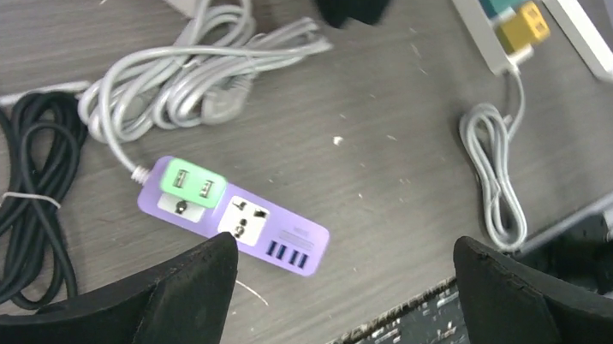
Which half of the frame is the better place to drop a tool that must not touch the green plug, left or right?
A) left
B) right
B)
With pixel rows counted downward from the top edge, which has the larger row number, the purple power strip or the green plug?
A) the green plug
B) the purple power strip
B)
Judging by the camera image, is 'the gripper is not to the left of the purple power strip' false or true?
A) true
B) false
A)
